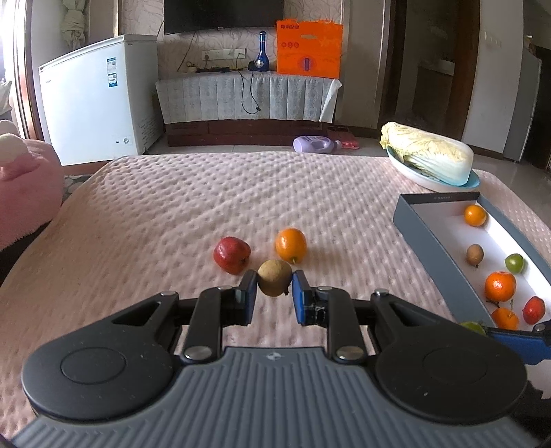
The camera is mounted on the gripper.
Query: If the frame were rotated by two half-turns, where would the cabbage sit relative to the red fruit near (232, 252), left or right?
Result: Right
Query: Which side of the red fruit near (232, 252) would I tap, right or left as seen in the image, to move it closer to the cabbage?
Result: Left
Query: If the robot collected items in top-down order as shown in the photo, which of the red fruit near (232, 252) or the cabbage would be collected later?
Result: The red fruit
